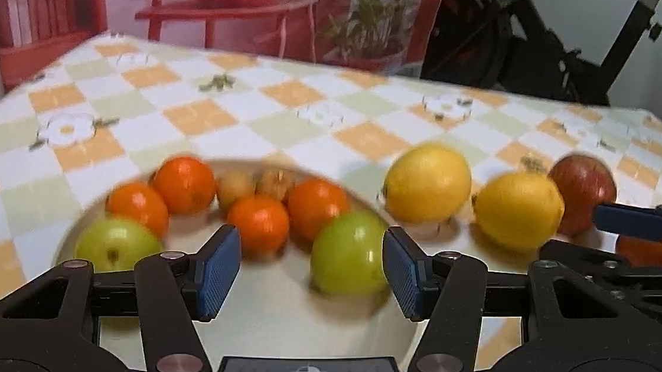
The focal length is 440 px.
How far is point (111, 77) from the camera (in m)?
0.446
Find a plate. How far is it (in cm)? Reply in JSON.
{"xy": [274, 314], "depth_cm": 21.6}
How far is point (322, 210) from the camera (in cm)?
25.3
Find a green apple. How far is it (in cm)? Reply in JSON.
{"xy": [113, 242], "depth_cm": 19.2}
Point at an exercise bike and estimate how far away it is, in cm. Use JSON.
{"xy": [473, 47], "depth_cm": 136.8}
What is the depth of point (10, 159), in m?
0.297
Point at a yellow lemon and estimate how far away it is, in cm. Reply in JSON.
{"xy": [428, 183], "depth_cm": 27.3}
